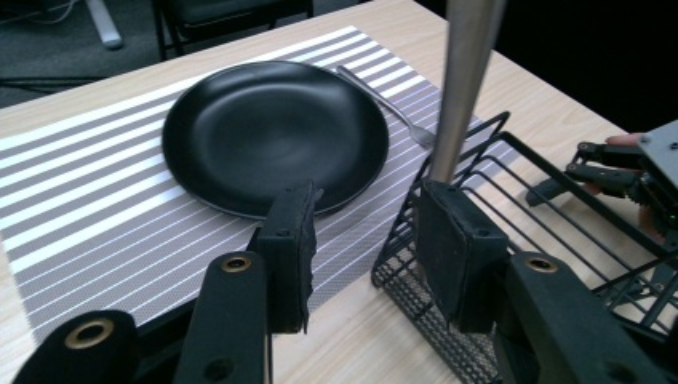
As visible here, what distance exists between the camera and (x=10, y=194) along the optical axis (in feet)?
0.96

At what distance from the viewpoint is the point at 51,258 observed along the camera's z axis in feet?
0.86

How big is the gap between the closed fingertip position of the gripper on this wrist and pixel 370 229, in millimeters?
192

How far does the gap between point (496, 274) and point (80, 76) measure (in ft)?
5.45

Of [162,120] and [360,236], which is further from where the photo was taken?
[162,120]

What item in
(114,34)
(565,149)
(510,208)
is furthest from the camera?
(114,34)

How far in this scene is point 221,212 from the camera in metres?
0.30

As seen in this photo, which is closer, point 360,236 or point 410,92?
point 360,236

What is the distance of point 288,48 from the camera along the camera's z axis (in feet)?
1.49

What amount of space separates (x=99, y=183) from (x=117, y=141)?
0.05m

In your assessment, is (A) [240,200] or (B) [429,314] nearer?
(B) [429,314]

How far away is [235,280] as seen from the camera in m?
0.07

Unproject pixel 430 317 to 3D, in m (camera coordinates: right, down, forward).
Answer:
(0.066, 0.090, 0.250)

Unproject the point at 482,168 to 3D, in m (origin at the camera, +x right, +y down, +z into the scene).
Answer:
(0.148, -0.024, 0.358)

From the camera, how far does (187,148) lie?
0.32m

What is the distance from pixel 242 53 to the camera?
0.44 meters

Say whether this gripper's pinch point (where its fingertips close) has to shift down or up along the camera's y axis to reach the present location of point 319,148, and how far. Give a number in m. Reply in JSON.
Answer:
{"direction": "up", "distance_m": 0.051}

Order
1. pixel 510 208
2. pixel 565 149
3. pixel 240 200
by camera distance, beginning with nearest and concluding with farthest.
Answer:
pixel 240 200, pixel 510 208, pixel 565 149

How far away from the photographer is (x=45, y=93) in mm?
1233

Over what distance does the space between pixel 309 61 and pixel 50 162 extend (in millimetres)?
293

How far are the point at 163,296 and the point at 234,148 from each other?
0.15 meters

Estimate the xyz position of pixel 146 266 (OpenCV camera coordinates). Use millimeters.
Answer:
(-148, 57, 265)

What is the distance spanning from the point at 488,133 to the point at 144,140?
364 millimetres

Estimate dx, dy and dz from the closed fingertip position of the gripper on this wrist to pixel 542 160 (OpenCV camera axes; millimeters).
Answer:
(106, -25, 83)

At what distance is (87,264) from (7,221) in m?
0.08

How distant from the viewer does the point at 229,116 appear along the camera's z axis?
0.35 metres

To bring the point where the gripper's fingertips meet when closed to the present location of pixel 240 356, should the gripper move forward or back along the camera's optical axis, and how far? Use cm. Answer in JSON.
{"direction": "back", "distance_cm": 6.4}
